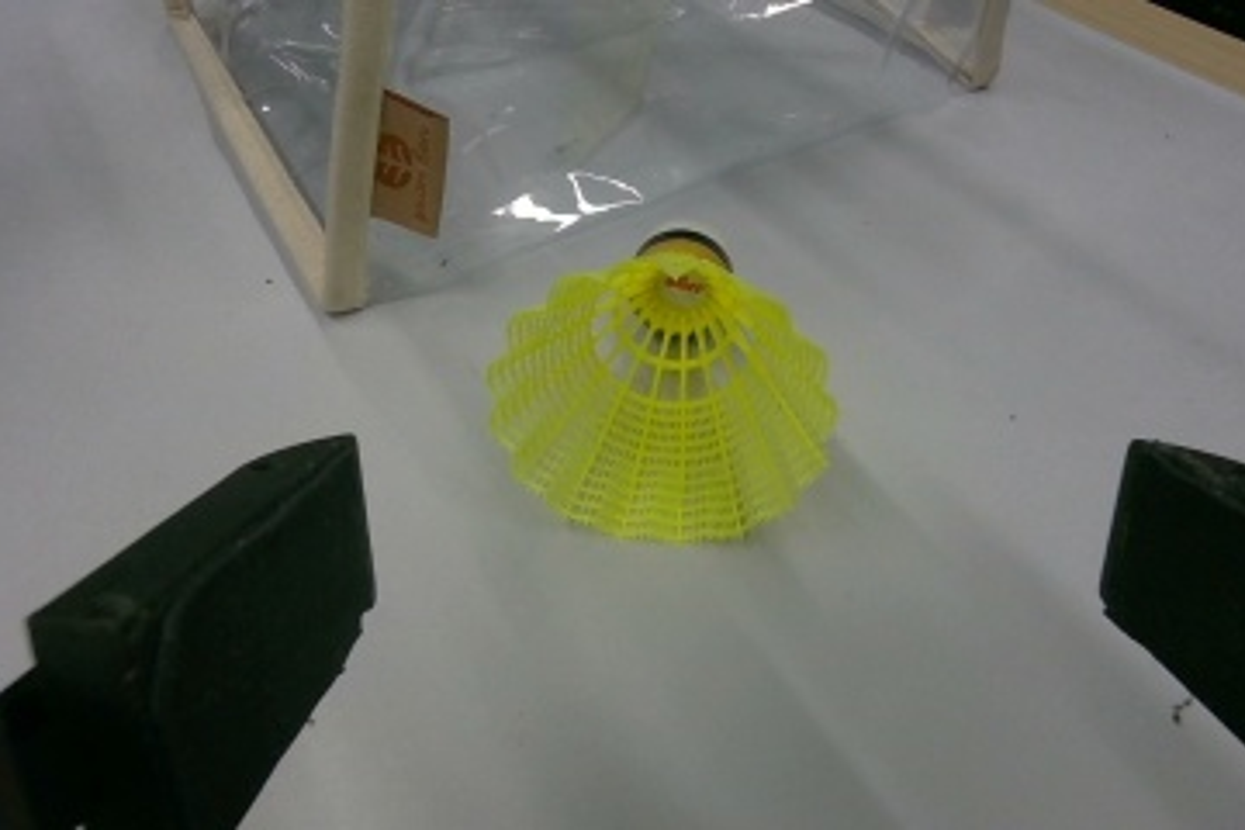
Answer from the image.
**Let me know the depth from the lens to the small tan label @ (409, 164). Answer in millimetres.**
180 millimetres from the camera.

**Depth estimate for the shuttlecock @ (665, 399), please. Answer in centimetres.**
Approximately 17.7 centimetres.

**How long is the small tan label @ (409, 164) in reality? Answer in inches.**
Around 1.2 inches, longest side.

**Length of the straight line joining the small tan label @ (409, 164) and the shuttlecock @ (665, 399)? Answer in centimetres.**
8.4 centimetres

